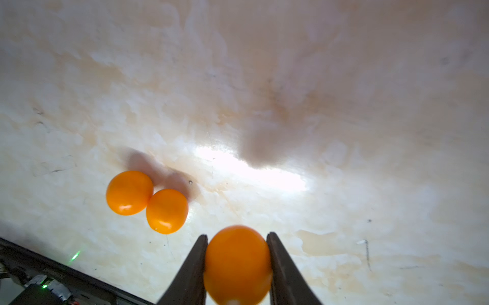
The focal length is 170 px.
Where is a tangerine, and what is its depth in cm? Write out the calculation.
Position in the image: (238, 264)
Opposite edges: (205, 265), (271, 265)
Size in the image = 271 - 205 = 66 px
True size ≈ 2.9 cm
Distance from the camera = focal length × true size / size in the image = 170 × 2.9 / 66 = 7.5 cm
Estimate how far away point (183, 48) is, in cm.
10.4
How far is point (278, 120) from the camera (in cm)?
11.0
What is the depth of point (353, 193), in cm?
11.9
